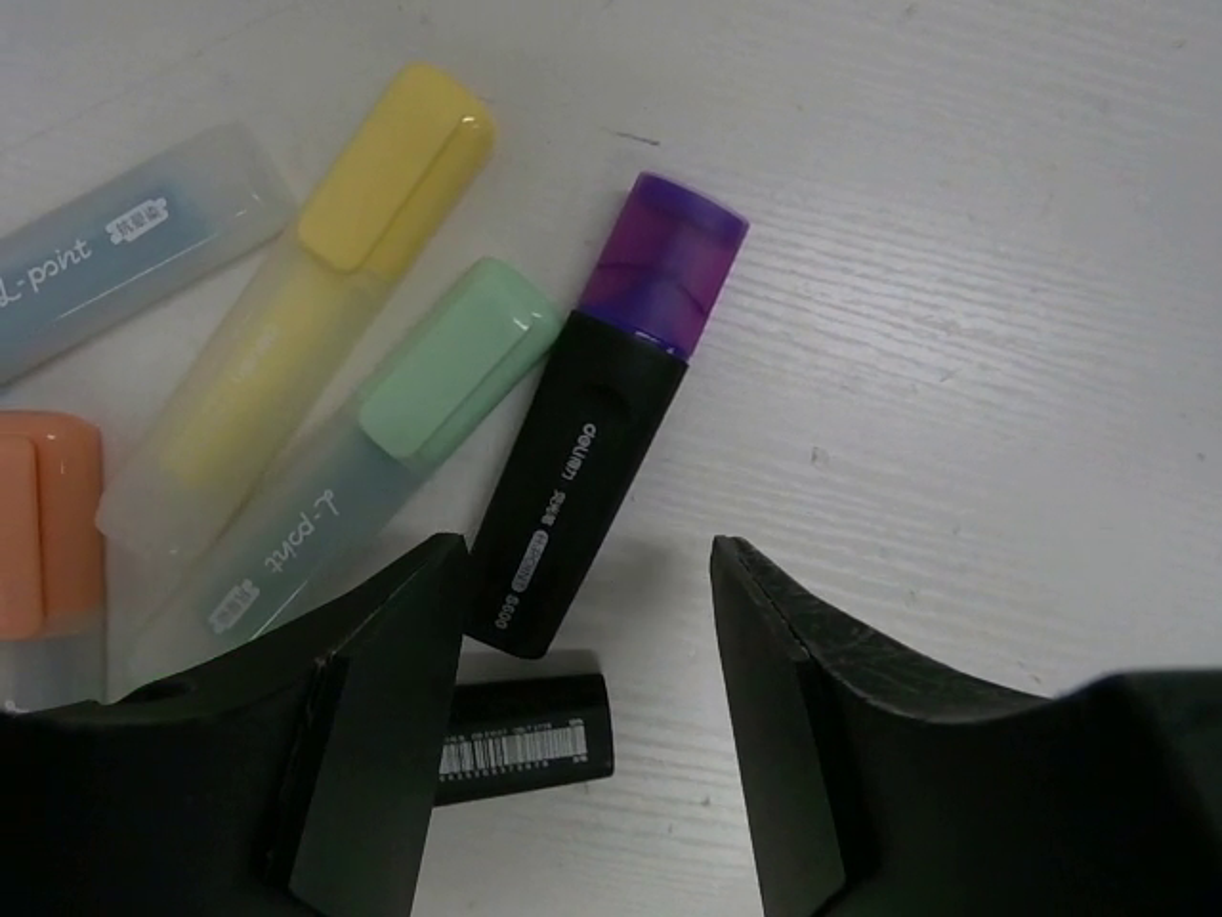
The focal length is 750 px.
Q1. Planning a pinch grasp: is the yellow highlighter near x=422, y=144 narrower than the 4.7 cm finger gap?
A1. Yes.

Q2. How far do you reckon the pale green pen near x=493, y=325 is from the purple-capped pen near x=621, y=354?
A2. 2.7 cm.

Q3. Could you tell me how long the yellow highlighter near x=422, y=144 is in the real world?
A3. 11.9 cm.

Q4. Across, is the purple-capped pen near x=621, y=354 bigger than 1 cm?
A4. Yes.

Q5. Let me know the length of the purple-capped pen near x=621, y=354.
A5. 10.4 cm.

